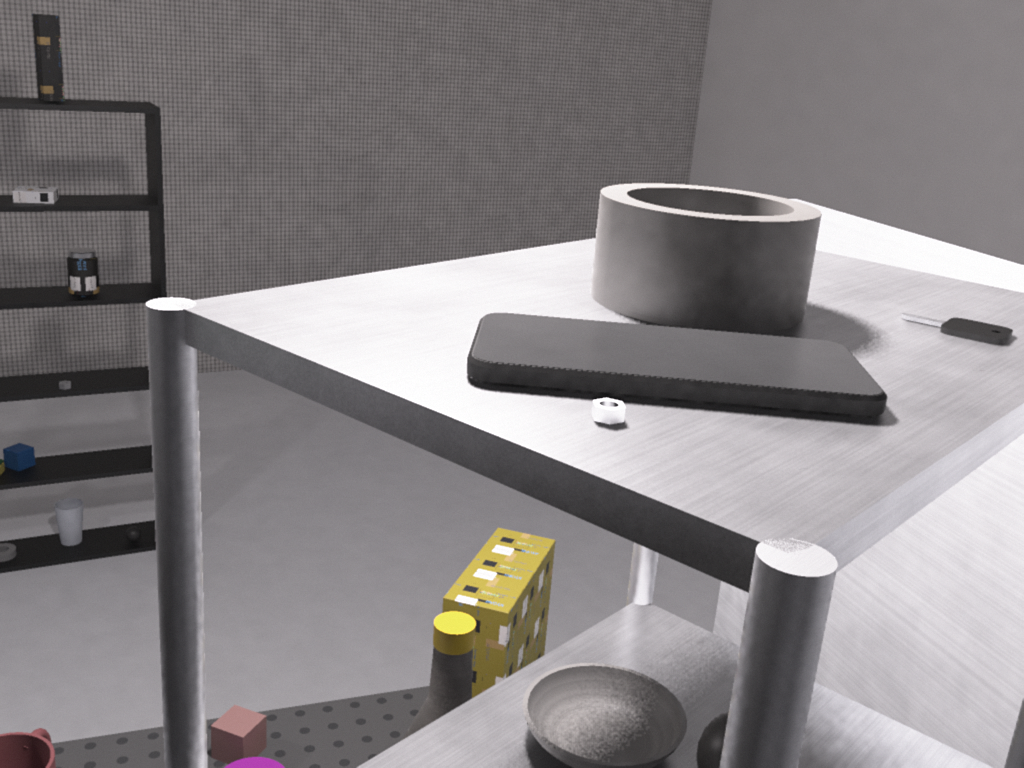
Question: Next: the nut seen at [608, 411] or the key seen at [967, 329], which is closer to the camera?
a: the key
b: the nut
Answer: b: the nut

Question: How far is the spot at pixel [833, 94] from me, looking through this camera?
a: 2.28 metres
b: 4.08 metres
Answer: b: 4.08 metres

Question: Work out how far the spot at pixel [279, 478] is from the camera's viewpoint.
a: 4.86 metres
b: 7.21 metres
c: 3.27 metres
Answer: c: 3.27 metres

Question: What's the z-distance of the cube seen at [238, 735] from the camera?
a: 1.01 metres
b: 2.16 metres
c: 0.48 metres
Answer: a: 1.01 metres

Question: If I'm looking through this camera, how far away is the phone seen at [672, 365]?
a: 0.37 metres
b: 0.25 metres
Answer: a: 0.37 metres

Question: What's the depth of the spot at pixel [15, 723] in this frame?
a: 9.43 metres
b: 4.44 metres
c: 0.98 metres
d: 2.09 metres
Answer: d: 2.09 metres

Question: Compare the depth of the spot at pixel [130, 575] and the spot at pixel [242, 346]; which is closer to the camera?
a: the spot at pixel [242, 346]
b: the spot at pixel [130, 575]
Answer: a: the spot at pixel [242, 346]

